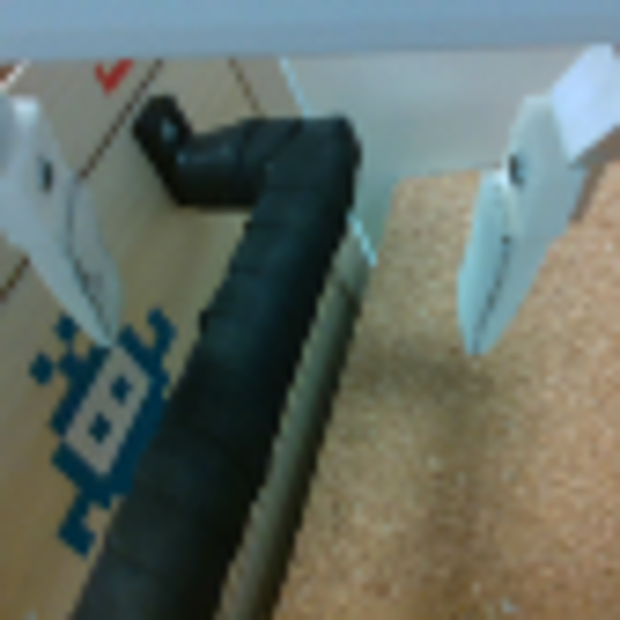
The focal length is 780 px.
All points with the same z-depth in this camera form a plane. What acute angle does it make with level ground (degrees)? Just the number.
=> 48
